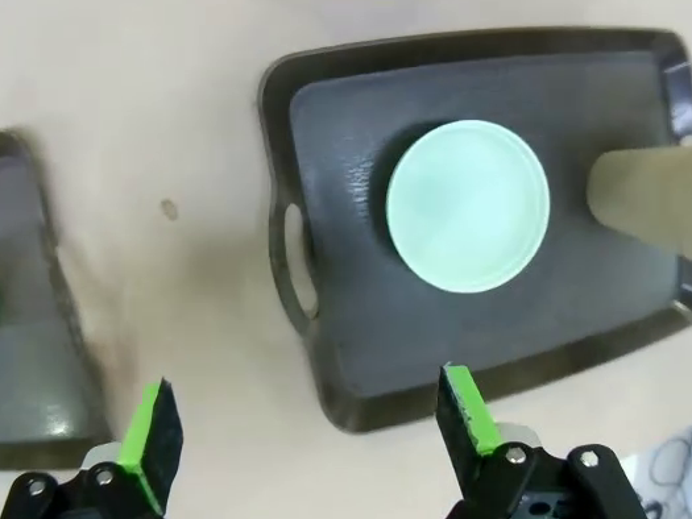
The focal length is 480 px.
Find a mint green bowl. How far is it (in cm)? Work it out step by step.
Position in the image: (468, 204)
Edges: (467, 120), (467, 293)
Size in pixels = 293 - 120 = 173 px
Real size ≈ 11.3 cm
Depth = focal length × real size / size in pixels = 480 × 11.3 / 173 = 31.4 cm
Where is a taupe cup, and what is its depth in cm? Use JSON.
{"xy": [676, 202], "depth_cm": 24.8}
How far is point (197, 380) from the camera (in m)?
0.364
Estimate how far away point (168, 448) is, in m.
0.119
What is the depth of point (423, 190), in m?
0.303
